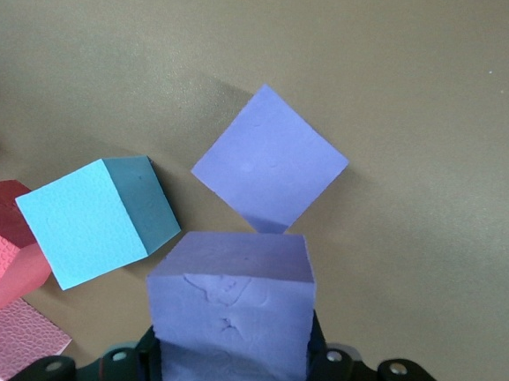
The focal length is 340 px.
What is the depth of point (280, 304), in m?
0.119
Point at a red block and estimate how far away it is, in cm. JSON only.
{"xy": [12, 267], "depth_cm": 20.5}
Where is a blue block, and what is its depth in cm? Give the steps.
Pixel: (102, 217)
Endpoints: (40, 246), (161, 189)
Apparent size = sqrt((161 - 40)**2 + (246 - 189)**2) = 134 px
True size ~ 8.1 cm
Depth = focal length * true size / apparent size = 340 * 8.1 / 134 = 20.6 cm
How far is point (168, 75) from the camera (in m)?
0.233
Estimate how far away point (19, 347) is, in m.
0.238
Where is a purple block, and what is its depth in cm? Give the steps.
Pixel: (232, 295)
Endpoints: (153, 323), (310, 323)
Apparent size = 310 - 153 = 157 px
True size ~ 5.7 cm
Depth = focal length * true size / apparent size = 340 * 5.7 / 157 = 12.3 cm
